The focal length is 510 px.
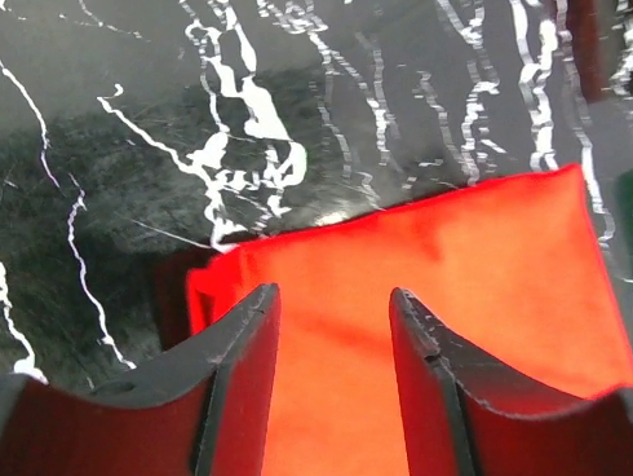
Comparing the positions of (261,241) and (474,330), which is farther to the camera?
(474,330)

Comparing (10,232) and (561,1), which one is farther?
(561,1)

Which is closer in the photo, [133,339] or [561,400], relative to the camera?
[561,400]

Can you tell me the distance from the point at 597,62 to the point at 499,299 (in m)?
0.214

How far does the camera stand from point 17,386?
3.6 centimetres

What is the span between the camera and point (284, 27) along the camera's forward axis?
237 millimetres

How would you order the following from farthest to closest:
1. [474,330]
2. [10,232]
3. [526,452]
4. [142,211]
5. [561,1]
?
[561,1]
[474,330]
[142,211]
[10,232]
[526,452]

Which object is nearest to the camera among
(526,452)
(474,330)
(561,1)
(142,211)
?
(526,452)

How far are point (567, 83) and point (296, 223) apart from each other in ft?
0.756

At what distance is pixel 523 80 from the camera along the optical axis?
1.037ft

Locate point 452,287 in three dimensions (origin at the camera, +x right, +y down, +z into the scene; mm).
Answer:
(68, 25, 248)

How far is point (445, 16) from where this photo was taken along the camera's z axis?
285mm

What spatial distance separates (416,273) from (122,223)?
5.17 inches

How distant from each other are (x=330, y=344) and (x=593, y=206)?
244 mm

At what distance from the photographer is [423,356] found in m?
0.092

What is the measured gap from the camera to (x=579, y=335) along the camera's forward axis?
282mm

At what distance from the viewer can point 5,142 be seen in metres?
0.185

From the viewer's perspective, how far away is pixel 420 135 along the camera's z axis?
0.275m

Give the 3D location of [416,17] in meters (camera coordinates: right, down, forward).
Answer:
(0.056, -0.122, 0.275)

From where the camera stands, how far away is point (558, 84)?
332 millimetres

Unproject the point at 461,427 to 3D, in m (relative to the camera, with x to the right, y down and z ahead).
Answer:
(0.018, 0.024, 0.063)

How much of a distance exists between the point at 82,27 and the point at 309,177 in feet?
0.364

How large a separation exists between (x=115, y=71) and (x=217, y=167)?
0.054m
